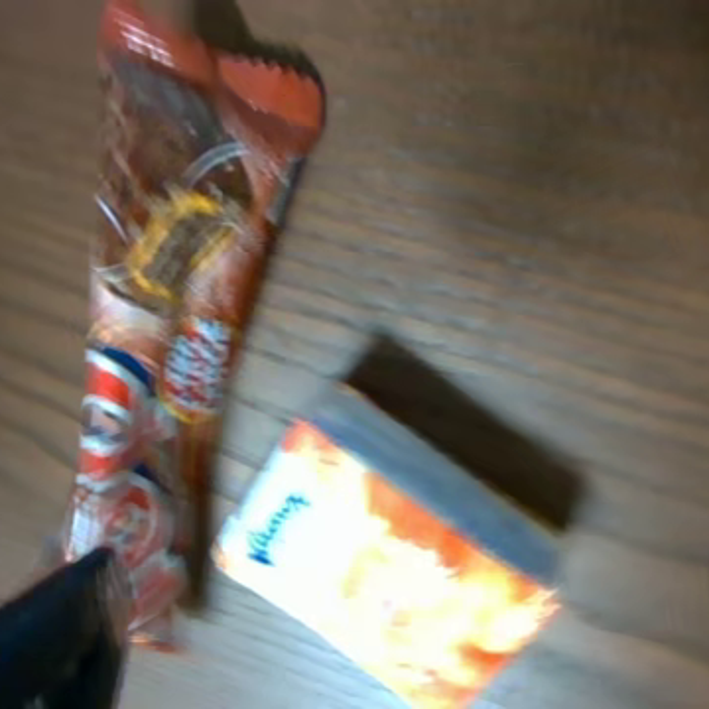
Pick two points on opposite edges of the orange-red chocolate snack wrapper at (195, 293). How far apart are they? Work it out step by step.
True size ≈ 16.2 cm
Edges: (169, 640), (214, 51)
Size in the image = sqrt((214 - 169)^2 + (640 - 51)^2) = 591 px
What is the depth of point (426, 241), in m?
0.158
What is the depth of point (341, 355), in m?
0.171
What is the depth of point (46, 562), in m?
0.219
